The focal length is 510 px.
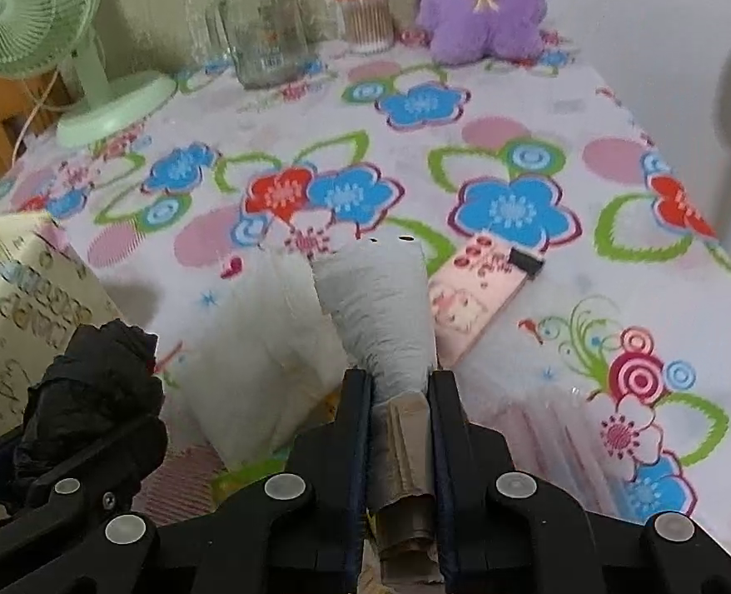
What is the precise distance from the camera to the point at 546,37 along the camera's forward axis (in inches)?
19.79

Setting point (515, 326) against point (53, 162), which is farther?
point (53, 162)

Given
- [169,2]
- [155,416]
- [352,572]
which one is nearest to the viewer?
[352,572]

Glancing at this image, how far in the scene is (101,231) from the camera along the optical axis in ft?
1.240

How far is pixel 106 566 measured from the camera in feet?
0.192

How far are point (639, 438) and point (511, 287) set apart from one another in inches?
3.92

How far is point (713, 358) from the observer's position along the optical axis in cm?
20.5

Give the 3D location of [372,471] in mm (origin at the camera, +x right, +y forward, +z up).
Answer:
(1, 101, -36)

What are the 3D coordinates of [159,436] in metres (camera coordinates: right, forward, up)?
(-0.066, 0.150, -0.045)

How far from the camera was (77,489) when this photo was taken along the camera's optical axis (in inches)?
4.11

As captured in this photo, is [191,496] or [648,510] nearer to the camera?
[648,510]

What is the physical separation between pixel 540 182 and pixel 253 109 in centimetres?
30.3

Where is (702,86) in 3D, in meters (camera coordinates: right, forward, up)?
(0.502, 0.597, 0.308)

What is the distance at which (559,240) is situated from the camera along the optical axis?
0.281 meters

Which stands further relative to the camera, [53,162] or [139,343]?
[53,162]

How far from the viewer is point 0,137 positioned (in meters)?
0.679

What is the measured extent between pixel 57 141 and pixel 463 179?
52.0 cm

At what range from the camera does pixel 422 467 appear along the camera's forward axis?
9.6 cm

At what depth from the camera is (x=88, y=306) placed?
0.237 metres

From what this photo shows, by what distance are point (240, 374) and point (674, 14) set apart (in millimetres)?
707

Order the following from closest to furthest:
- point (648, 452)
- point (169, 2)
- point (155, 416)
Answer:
point (155, 416) < point (648, 452) < point (169, 2)

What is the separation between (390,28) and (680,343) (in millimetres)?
480

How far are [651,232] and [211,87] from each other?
0.505 metres
